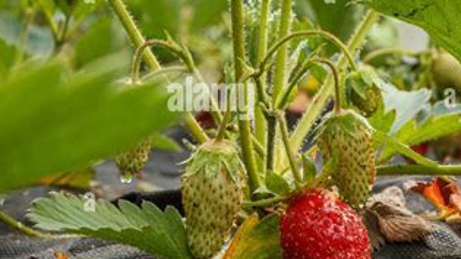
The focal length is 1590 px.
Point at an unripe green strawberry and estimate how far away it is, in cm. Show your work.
Pixel: (211, 195)
Edge pixels: (204, 258), (220, 141)
Apparent size = sqrt((220 - 204)^2 + (258 - 141)^2) = 118 px
Actual size: about 3.0 cm
Distance from the camera = focal length * actual size / apparent size = 1590 * 3.0 / 118 = 40.4 cm
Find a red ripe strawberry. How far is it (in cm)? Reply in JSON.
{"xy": [331, 258], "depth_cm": 40.5}
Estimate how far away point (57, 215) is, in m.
0.418
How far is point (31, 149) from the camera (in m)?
0.279
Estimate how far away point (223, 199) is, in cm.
40.3
